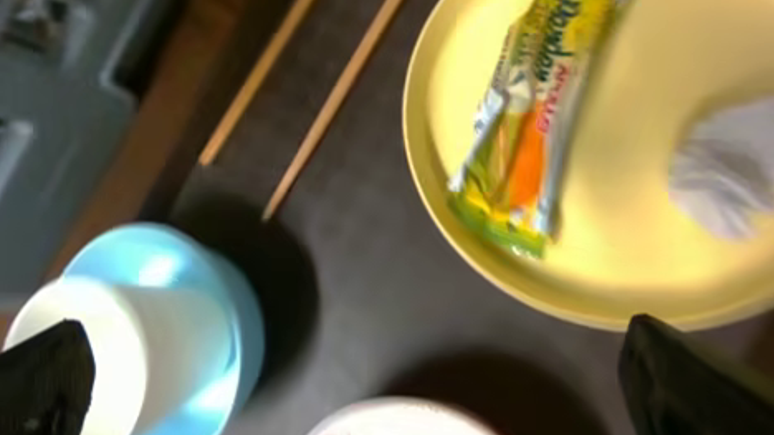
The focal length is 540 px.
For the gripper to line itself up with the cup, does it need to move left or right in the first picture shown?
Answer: Left
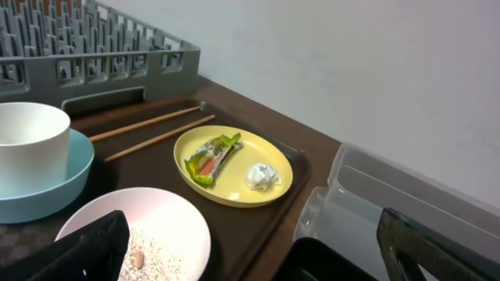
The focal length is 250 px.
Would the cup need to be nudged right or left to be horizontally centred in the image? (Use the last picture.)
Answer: Right
